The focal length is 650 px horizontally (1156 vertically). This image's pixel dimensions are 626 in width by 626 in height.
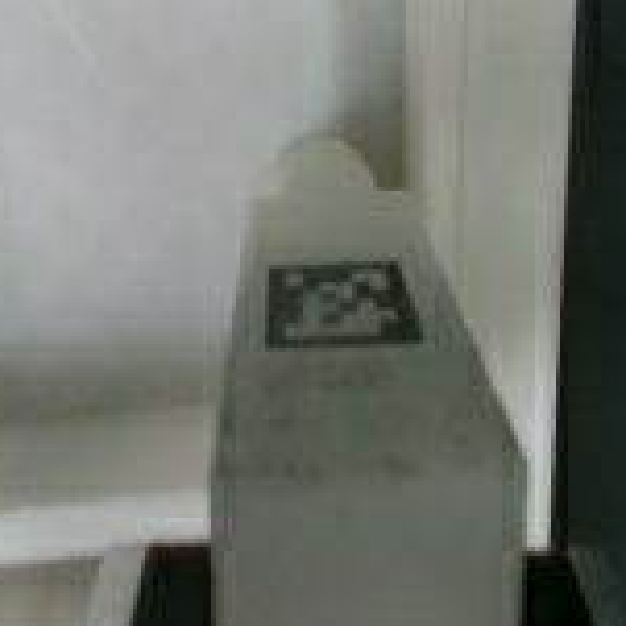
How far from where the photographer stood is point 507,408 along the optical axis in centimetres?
13.6

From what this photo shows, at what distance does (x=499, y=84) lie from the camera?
124 mm

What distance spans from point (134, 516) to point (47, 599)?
0.074 ft

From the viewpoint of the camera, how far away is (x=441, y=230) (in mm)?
130

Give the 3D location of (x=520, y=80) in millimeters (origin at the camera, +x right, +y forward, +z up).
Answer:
(40, 124, 25)

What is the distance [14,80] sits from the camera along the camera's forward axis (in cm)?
14.3

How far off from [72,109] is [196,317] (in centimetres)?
3.8

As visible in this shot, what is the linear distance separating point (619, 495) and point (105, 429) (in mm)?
130

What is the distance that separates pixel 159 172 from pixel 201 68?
0.017 meters

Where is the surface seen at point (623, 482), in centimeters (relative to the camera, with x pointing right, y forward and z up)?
(8.1, 17.3, -2.5)

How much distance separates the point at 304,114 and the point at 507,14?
4.8 cm

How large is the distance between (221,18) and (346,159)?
3.3cm

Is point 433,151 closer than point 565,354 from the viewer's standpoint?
Yes

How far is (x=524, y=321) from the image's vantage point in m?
0.133

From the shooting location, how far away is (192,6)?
0.144m

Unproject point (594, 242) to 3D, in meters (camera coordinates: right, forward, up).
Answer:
(0.069, 0.161, 0.010)

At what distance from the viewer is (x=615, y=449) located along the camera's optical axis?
0.561ft

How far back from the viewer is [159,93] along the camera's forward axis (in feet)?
0.480

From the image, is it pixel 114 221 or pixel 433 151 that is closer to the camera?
pixel 433 151

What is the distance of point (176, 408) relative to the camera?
15.9 centimetres
